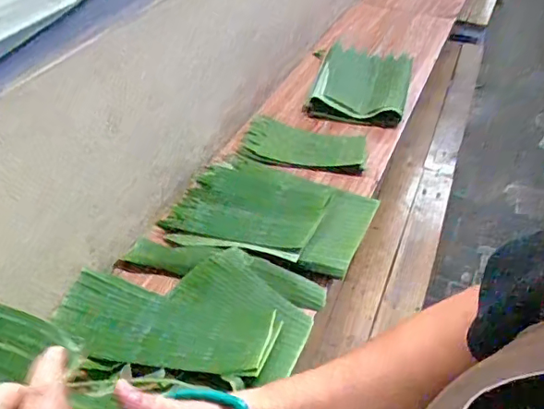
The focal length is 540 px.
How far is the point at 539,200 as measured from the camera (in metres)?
2.100

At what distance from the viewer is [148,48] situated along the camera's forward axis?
1201mm

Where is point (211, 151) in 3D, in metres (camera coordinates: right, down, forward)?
(-0.109, -0.096, 0.999)

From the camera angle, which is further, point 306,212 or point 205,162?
point 205,162

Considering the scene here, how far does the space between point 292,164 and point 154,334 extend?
1.434ft

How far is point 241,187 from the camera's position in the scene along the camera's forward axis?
0.965 meters

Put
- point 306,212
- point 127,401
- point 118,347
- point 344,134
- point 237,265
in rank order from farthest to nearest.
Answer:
1. point 344,134
2. point 306,212
3. point 237,265
4. point 118,347
5. point 127,401

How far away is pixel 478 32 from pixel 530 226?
0.828 meters

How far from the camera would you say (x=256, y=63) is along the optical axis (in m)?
1.188

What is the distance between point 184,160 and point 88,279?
32.3cm

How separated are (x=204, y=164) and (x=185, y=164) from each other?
1.40 inches

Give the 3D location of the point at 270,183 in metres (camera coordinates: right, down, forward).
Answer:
(-0.003, -0.038, 0.979)

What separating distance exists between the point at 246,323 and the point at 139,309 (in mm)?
148

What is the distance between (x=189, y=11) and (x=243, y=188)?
14.71 inches

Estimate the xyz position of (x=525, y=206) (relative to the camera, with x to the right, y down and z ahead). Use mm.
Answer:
(984, 7, 2099)

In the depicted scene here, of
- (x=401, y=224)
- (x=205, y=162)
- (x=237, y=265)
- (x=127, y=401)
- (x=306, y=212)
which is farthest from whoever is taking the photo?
(x=401, y=224)

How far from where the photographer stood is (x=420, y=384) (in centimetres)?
41.6

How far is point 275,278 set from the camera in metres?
0.797

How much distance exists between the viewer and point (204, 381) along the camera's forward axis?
2.196ft

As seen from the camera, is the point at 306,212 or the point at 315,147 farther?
the point at 315,147

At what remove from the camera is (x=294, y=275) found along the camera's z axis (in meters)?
0.800

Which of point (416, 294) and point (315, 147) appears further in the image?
point (416, 294)

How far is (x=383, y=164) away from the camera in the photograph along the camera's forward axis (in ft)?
3.376
